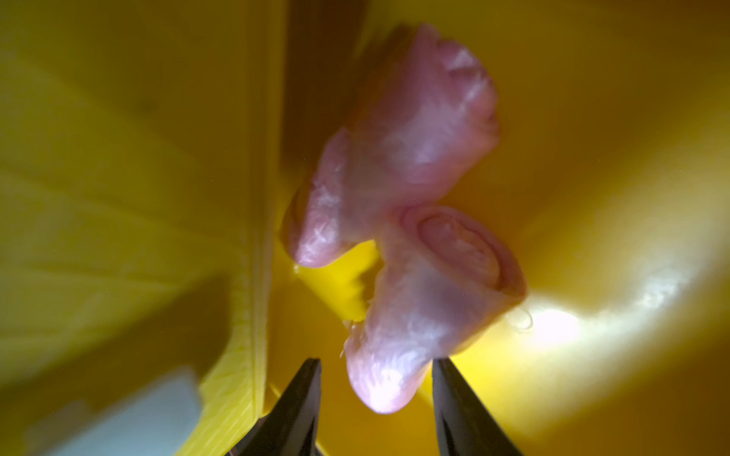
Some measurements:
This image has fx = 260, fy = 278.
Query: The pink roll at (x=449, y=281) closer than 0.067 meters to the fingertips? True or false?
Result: true
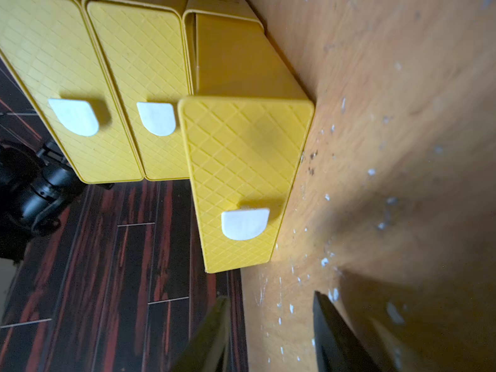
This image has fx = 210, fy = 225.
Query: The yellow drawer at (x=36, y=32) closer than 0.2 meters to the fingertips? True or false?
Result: false
